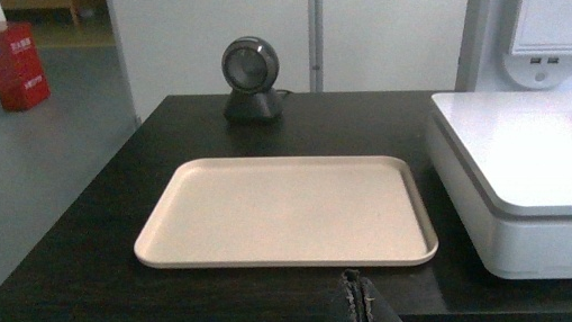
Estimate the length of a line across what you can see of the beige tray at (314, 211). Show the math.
True size ≈ 30.4 cm
Edge pixels: (151, 213), (425, 210)
Apparent size = √((425 − 151)² + (213 − 210)²) = 274 px
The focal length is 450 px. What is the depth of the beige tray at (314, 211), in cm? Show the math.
Depth = focal length × true size ÷ apparent size = 450 × 30.4 ÷ 274 = 49.9 cm
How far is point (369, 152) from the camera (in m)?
0.648
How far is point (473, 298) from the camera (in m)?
0.390
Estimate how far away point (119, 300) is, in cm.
40.3
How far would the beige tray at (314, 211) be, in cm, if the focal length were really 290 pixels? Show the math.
Depth = focal length × true size ÷ apparent size = 290 × 30.4 ÷ 274 = 32.2 cm
